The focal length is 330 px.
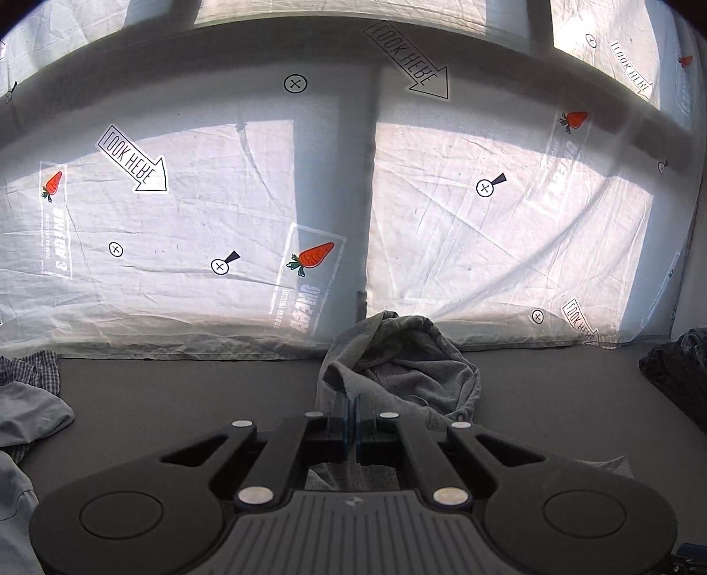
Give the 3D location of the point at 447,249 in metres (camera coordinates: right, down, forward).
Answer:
(0.141, -0.109, 0.469)

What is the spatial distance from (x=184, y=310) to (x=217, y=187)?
0.218 m

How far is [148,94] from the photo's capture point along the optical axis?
0.304 meters

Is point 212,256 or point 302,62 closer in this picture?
point 302,62

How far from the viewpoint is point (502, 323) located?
0.572m

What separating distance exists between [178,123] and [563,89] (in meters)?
0.573

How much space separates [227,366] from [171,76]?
1.450ft

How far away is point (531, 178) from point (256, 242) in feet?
1.388

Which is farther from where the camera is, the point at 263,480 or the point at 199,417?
the point at 199,417

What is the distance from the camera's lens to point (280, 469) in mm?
69

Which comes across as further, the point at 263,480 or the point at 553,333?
the point at 553,333

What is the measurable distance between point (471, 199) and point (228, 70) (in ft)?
1.249

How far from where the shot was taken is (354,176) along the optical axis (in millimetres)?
404

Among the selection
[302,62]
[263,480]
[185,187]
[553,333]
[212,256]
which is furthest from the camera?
[553,333]

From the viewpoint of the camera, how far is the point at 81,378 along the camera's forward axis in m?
0.417

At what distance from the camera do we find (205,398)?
16.54 inches

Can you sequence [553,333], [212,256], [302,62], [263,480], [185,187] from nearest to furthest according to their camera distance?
1. [263,480]
2. [302,62]
3. [185,187]
4. [212,256]
5. [553,333]

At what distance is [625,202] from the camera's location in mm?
445

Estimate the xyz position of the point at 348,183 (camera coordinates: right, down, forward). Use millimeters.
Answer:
(-5, -183, 408)

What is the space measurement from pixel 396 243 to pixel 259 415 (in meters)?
0.300

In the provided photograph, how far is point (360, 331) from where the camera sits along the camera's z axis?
0.474m

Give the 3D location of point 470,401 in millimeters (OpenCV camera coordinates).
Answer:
(150, 101, 396)

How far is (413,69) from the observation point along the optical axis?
1.091ft
